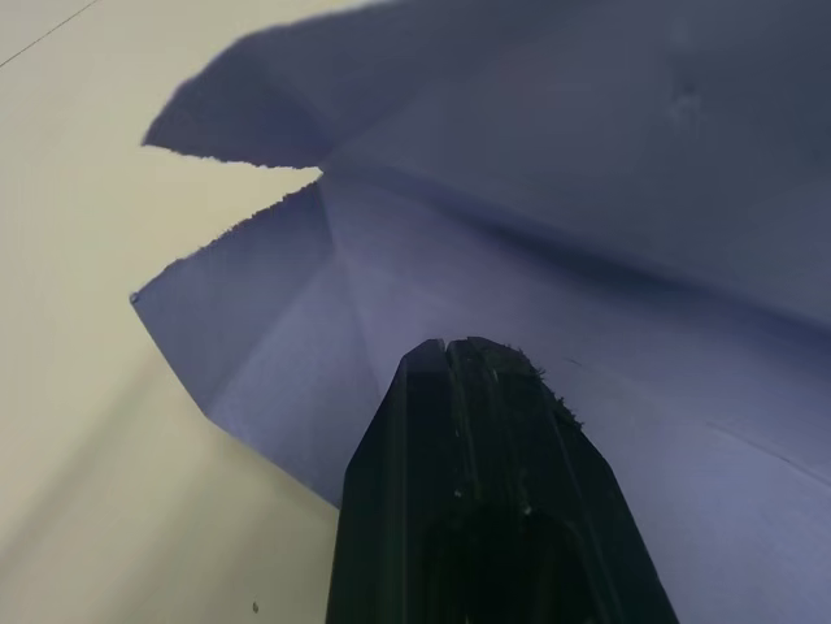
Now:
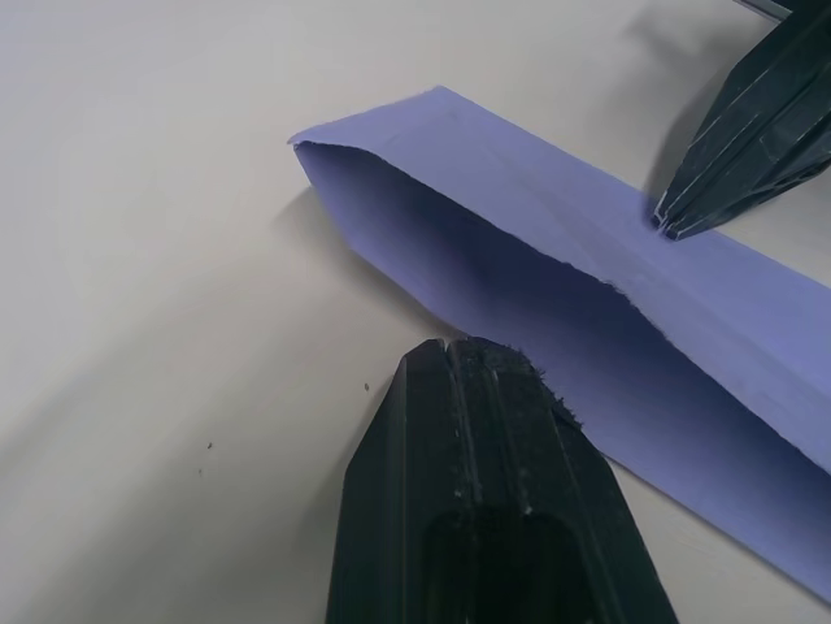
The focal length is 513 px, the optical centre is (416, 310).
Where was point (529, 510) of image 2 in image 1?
on the gripper
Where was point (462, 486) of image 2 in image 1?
on the gripper
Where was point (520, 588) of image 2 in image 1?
on the gripper
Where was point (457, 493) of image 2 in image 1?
on the gripper
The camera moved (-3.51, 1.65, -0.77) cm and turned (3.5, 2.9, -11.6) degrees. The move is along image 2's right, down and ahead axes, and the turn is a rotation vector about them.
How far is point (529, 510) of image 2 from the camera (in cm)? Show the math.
Same point in image 1: it moves with the camera, so can't triangulate
Depth ~ 5.6 cm
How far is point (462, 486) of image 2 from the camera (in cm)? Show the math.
Same point in image 1: it moves with the camera, so can't triangulate
Depth ~ 5.7 cm
